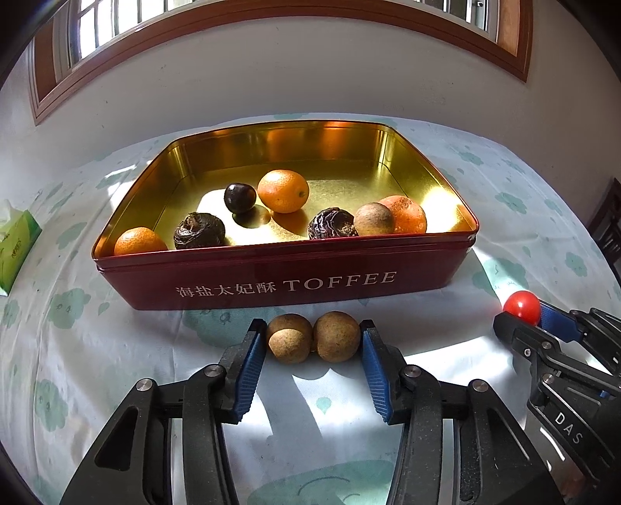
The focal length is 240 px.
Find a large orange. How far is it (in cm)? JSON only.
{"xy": [283, 190], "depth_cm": 16.8}
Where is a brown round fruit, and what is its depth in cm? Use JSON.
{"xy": [337, 330], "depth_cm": 10.4}
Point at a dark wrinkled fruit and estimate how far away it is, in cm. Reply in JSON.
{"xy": [201, 228], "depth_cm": 14.5}
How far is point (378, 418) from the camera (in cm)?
9.6
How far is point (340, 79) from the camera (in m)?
0.414
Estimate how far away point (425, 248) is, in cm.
11.2
